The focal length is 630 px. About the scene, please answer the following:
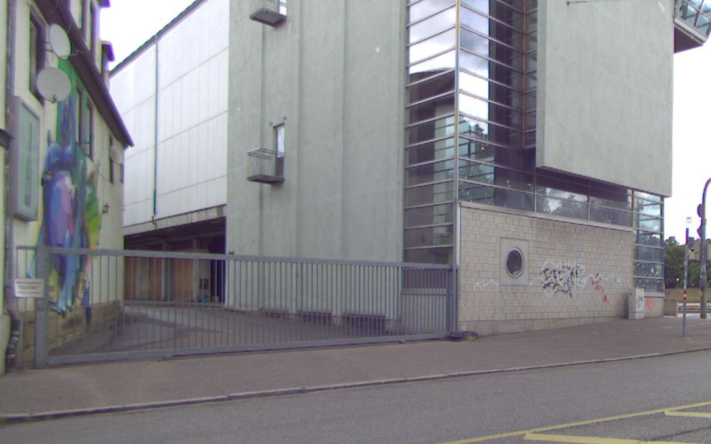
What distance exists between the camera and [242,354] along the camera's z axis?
12490 millimetres

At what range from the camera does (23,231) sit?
41.3 feet

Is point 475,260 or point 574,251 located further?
point 574,251

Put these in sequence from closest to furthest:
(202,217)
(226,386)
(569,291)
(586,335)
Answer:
1. (226,386)
2. (586,335)
3. (569,291)
4. (202,217)

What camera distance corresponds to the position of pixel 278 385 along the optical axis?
9457 millimetres

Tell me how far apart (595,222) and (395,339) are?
10.2 metres

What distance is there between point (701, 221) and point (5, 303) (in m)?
24.0

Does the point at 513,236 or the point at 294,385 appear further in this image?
the point at 513,236

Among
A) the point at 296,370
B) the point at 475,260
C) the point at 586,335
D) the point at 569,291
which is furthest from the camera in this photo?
the point at 569,291

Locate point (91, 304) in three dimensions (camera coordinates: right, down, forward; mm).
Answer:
(-7365, 2321, 19098)

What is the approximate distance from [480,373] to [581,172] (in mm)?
11380

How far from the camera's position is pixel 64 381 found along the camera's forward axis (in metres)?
9.70

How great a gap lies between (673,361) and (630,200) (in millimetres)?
13641

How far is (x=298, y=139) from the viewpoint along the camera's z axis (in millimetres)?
24392

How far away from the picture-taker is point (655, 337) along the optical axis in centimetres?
1494

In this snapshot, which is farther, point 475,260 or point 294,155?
point 294,155

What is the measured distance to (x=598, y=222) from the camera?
71.2 feet

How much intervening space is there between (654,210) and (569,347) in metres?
13.1

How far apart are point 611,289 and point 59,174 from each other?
17.6 metres

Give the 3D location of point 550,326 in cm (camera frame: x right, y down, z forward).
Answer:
(578, 298, 1781)

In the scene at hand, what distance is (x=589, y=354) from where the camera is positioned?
12207 millimetres

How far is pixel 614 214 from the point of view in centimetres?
2226

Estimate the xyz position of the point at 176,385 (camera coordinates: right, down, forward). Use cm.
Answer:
(-255, 229, 940)
